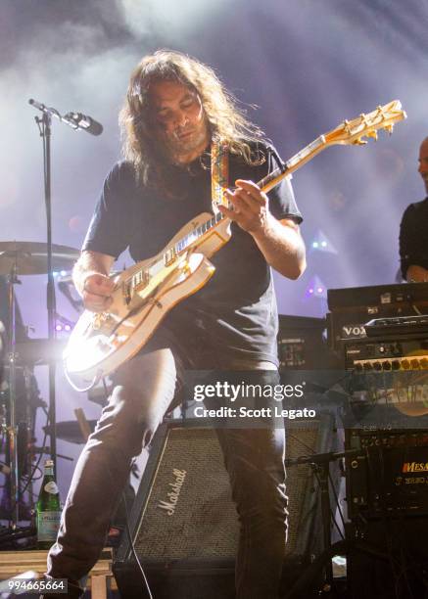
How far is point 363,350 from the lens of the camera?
99.7 inches

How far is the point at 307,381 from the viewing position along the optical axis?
12.1 ft

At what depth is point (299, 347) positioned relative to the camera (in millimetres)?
4410

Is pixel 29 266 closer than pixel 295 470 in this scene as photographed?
No

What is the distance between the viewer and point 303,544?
2.50 m

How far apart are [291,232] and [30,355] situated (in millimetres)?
2677

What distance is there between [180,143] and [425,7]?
172 inches

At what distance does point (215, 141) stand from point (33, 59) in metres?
3.75

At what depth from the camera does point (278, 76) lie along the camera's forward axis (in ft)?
20.8

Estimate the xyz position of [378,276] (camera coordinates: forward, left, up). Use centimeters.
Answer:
(730, -177, 25)

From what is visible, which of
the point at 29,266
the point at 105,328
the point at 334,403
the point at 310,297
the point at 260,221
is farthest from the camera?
the point at 310,297

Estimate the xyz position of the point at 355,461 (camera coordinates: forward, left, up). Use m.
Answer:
(2.49, -0.52, -0.60)

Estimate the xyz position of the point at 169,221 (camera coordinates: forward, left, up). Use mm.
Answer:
(2168, 141, 249)

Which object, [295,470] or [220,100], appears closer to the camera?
[220,100]

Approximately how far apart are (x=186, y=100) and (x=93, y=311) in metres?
0.76

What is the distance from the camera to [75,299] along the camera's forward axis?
18.6 feet

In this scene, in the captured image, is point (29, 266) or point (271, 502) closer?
point (271, 502)

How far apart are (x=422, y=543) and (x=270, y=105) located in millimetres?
4885

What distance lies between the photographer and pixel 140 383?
183 centimetres

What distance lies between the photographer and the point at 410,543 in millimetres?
2426

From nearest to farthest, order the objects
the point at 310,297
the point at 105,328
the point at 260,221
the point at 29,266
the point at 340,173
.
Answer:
the point at 260,221, the point at 105,328, the point at 29,266, the point at 340,173, the point at 310,297

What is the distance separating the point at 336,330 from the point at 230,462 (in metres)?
1.79

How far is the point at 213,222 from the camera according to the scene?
2.02 meters
